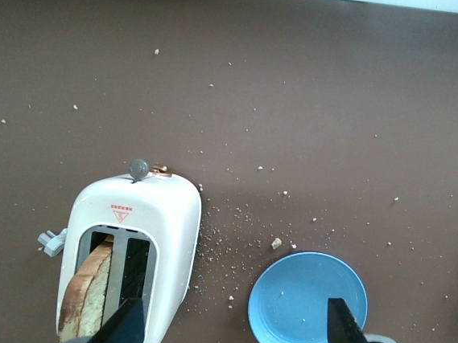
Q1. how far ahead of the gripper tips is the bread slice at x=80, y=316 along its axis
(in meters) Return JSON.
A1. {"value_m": 0.126}

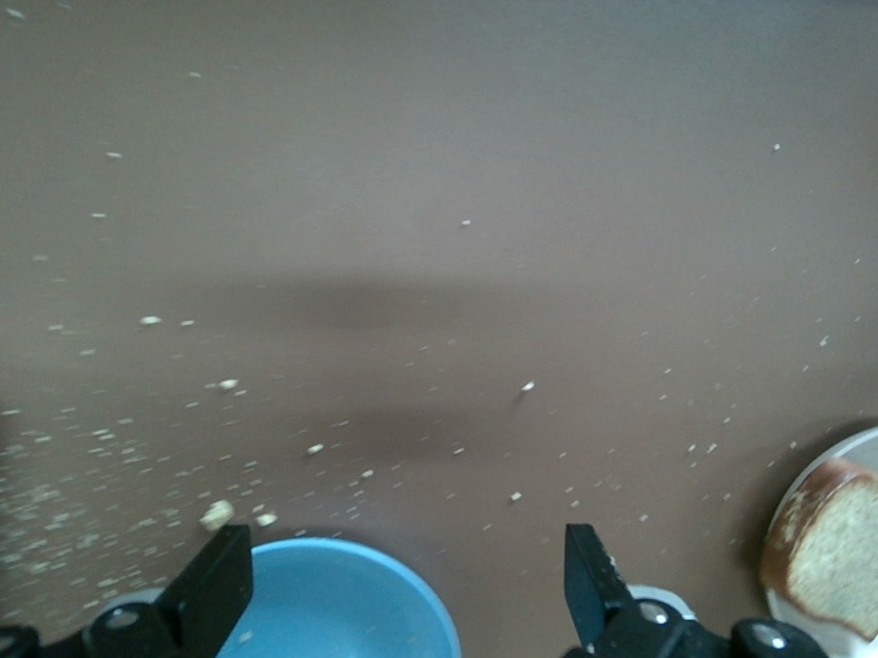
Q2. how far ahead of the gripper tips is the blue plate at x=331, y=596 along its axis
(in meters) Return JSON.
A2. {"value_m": 0.171}

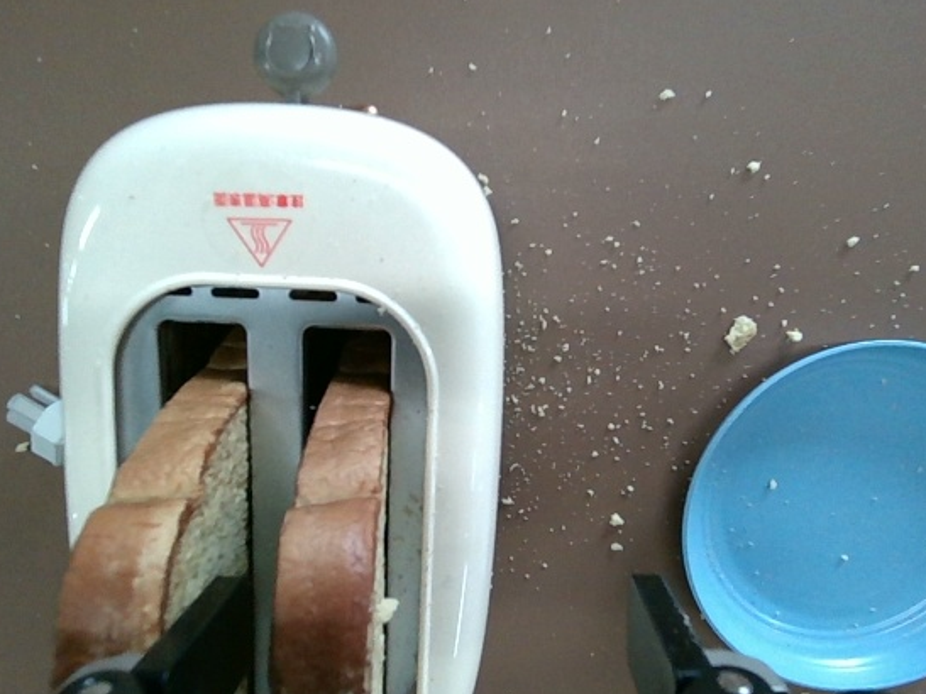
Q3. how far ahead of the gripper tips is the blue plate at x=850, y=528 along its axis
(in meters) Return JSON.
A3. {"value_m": 0.195}

